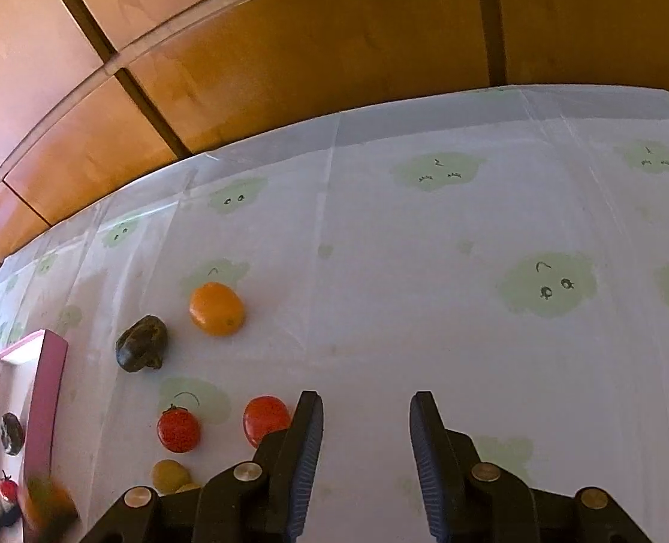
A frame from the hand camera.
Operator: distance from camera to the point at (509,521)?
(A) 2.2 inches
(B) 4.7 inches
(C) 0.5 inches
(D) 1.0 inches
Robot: (A) 2.2 inches
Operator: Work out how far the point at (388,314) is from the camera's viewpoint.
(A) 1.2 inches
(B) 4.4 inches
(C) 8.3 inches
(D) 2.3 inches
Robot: (C) 8.3 inches
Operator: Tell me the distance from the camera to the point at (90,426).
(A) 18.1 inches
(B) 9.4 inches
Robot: (B) 9.4 inches
